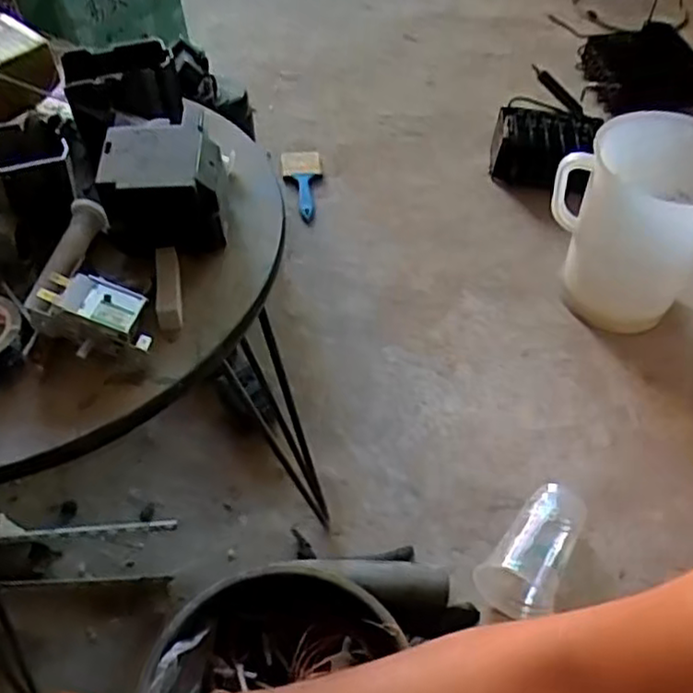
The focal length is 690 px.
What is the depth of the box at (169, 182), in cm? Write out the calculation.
Endpoints: (199, 111), (198, 253)
Real span ≈ 9.2 cm
Apparent span = sqrt((199 - 198)^2 + (253 - 111)^2) = 142 px
Depth = focal length * real span / apparent span = 690 * 9.2 / 142 = 44.7 cm
